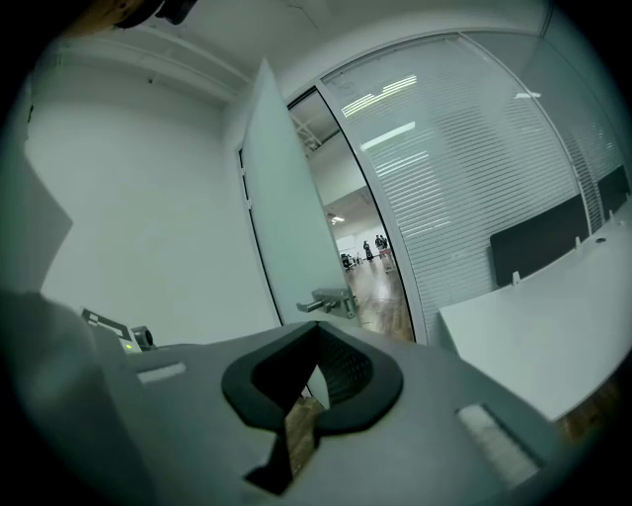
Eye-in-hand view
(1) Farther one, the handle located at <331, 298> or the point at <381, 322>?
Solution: point at <381, 322>
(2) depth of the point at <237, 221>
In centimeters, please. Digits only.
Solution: 112.9
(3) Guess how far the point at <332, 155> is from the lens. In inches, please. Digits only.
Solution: 110.2
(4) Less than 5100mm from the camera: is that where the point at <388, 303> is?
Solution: Yes.
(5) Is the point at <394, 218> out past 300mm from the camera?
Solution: Yes.
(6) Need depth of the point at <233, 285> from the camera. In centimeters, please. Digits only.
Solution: 100.3
